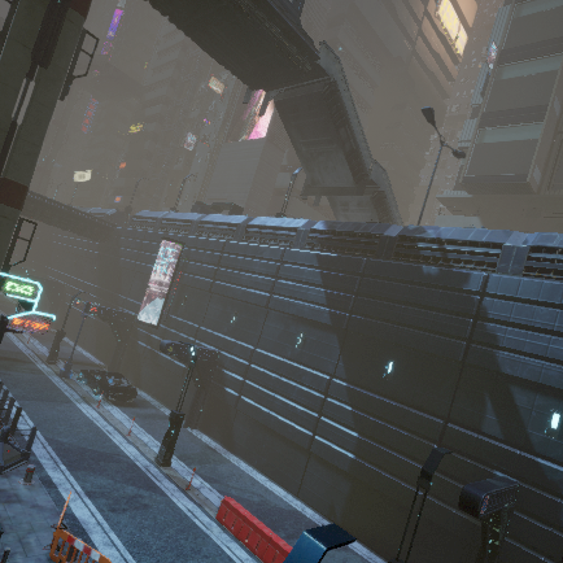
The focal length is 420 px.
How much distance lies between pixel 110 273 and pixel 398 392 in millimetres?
32656

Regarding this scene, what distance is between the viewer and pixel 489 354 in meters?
14.3

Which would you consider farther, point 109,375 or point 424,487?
point 109,375

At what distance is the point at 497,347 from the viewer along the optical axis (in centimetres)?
1428

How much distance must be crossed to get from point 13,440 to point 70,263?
3576cm

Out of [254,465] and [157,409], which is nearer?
[254,465]

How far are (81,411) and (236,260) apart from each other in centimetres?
1226

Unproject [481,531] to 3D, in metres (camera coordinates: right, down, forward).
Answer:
(6.54, 8.17, 12.12)

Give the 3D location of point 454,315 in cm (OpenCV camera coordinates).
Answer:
(698, 141, 1586)

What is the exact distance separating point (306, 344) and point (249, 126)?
45.7 metres

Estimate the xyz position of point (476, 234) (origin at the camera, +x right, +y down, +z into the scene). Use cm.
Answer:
(834, -198, 1701)

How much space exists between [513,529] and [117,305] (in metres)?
34.7

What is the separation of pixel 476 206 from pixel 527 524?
33.1 m

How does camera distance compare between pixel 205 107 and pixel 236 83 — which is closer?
pixel 236 83

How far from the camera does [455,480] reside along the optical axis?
14004mm

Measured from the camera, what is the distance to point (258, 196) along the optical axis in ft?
164

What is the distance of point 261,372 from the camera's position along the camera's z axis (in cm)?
2278

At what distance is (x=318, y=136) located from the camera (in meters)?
26.1

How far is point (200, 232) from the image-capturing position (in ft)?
107

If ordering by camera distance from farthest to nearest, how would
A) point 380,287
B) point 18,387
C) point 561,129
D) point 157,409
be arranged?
point 561,129
point 157,409
point 18,387
point 380,287

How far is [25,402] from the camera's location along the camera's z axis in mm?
22628

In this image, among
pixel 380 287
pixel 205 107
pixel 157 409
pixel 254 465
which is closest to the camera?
pixel 380 287

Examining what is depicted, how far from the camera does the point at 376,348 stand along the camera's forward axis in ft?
59.6
